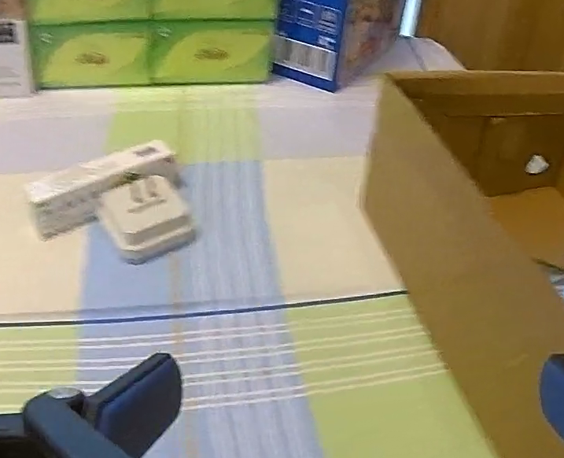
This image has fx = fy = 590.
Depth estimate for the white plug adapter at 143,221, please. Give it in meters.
0.424
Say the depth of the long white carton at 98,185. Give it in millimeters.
443
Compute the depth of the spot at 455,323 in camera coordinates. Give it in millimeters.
353
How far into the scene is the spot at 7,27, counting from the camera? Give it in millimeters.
539
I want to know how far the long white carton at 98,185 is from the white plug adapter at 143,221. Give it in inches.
2.1
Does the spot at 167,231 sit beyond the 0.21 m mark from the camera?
Yes
